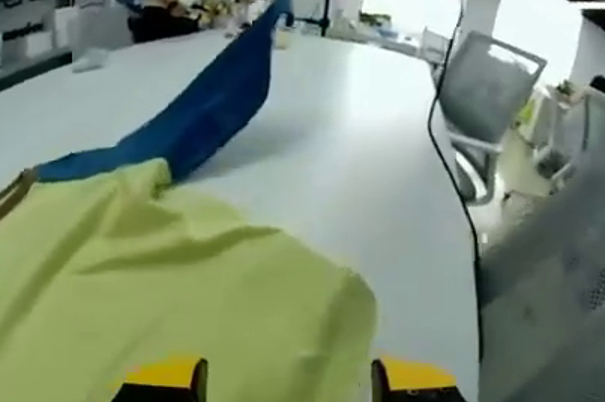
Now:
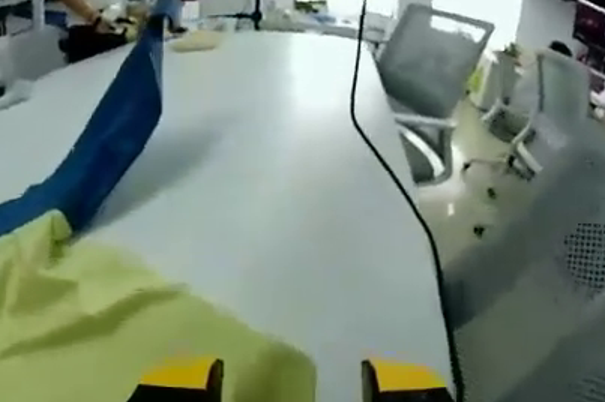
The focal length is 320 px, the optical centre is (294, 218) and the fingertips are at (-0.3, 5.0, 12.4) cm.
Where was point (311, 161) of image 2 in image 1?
[379, 159]
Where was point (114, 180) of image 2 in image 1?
[214, 148]
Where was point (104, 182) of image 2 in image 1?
[202, 148]
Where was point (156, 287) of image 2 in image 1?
[259, 226]
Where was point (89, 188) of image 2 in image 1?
[183, 152]
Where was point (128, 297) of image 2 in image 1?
[233, 231]
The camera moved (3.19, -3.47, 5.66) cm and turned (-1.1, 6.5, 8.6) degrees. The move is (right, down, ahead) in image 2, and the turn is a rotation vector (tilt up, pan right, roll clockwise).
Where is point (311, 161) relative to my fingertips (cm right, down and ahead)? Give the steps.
In image 1: (379, 159)
Lens distortion: too large to triangulate
Estimated depth ≈ 35.1 cm
Right of the camera ≈ 1.9 cm
Down from the camera ≈ -6.4 cm
Offset = (right, down, depth) − fingertips = (1.9, -6.4, 35.1) − (-0.3, 5.0, 12.4) = (2.2, -11.4, 22.7) cm
Would closing now pinch that exact spot? no
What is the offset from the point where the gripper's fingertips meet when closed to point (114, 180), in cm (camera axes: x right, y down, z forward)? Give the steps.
In image 1: (214, 148)
Lens distortion: too large to triangulate
Estimated depth ≈ 26.8 cm
Right of the camera ≈ -17.1 cm
Down from the camera ≈ -3.6 cm
Offset = (right, down, depth) − fingertips = (-17.1, -3.6, 26.8) − (-0.3, 5.0, 12.4) = (-16.8, -8.6, 14.4) cm
Would closing now pinch that exact spot? no
